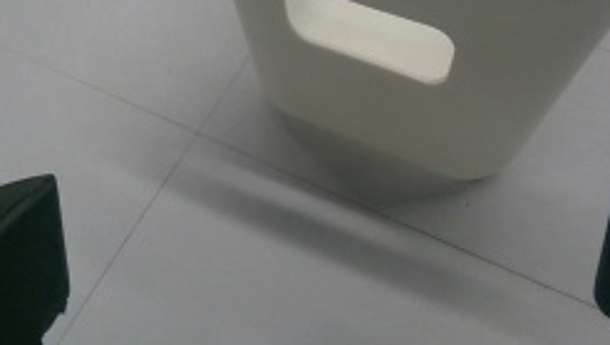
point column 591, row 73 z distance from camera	20 centimetres.
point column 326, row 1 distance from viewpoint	22 centimetres.
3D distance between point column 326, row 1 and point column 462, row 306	13 centimetres.
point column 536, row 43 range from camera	11 centimetres.
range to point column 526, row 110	13 centimetres.
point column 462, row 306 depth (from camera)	16 centimetres.
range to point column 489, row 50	11 centimetres.
